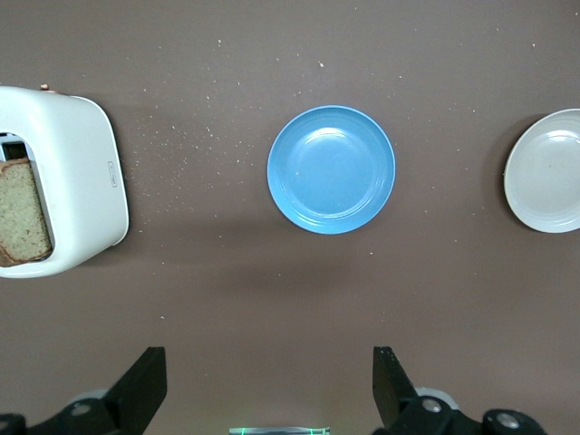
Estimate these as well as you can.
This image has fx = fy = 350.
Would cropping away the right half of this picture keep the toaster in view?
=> Yes
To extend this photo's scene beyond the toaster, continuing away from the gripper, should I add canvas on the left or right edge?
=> Left
